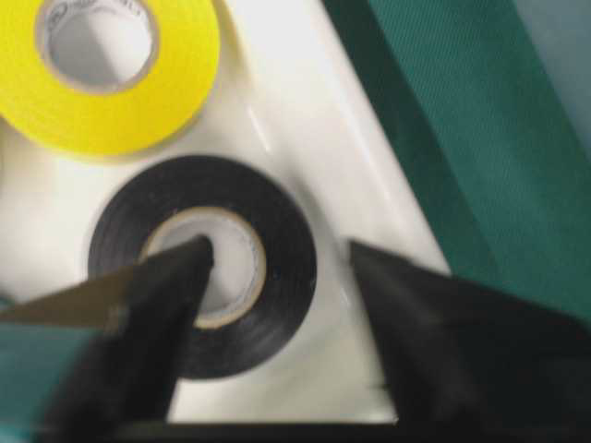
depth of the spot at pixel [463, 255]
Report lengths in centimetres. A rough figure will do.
about 23 cm
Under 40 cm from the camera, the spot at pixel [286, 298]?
yes
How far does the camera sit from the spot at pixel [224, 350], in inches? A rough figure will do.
about 7 in
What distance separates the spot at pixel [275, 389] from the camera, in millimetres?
about 208 mm
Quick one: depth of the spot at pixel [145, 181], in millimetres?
about 189 mm
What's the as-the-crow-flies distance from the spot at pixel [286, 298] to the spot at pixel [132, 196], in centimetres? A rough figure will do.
about 6 cm
